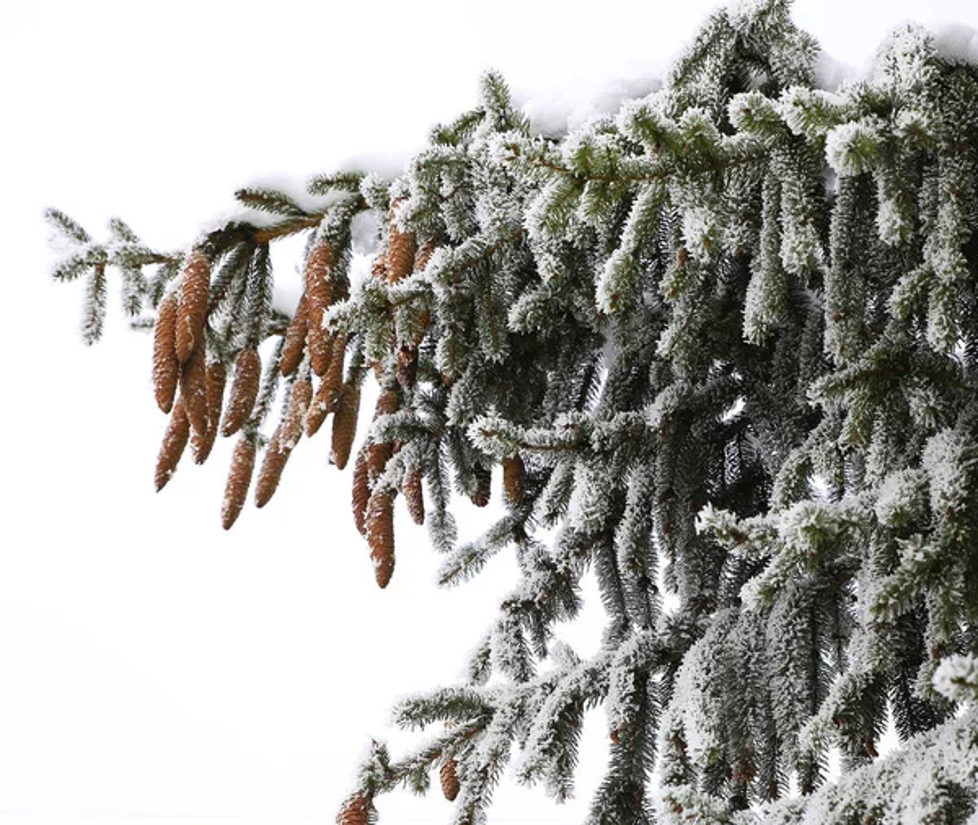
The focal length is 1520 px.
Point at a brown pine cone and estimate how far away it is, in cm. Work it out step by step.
Pixel: (318, 302)
Endpoints: (317, 374), (320, 242)
Size in the image = sqrt((320 - 317)^2 + (374 - 242)^2) = 132 px
Real size: about 12.5 cm
Distance from the camera = focal length * real size / size in the image = 1520 * 12.5 / 132 = 143.9 cm
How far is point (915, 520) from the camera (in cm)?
117.0
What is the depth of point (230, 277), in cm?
154.7
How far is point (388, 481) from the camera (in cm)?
149.8
